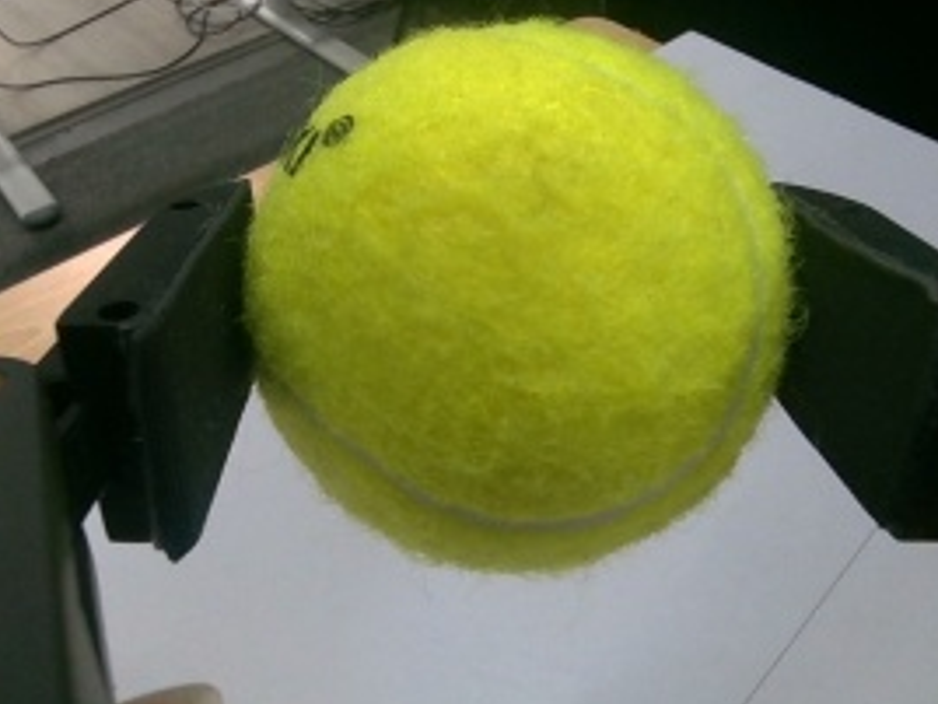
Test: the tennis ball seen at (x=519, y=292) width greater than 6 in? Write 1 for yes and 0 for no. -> 0
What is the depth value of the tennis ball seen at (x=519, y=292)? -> Roughly 3.3 in from the viewpoint.
